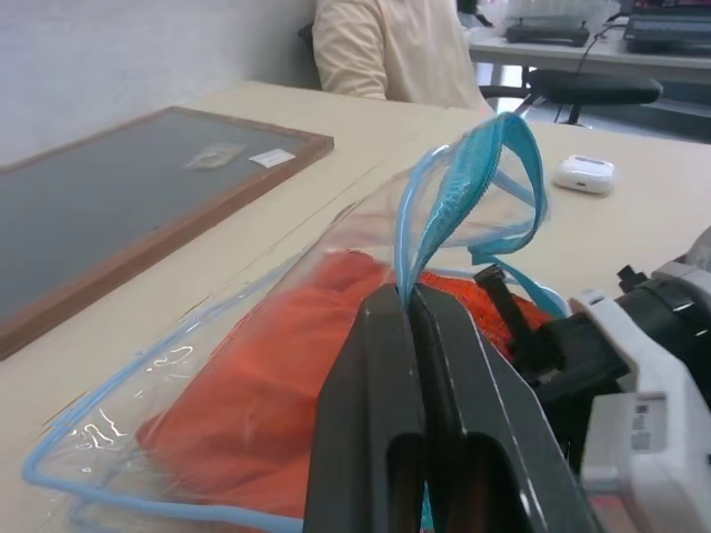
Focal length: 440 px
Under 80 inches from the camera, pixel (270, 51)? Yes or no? Yes
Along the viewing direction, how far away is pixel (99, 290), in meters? Close to 0.336 meters.
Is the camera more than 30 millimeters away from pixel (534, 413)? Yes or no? Yes
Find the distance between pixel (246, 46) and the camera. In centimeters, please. About 77.3 centimeters.
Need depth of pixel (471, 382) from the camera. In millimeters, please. It's about 64 millimeters away.
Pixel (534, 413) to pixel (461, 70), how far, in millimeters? Best guess: 952 millimeters.
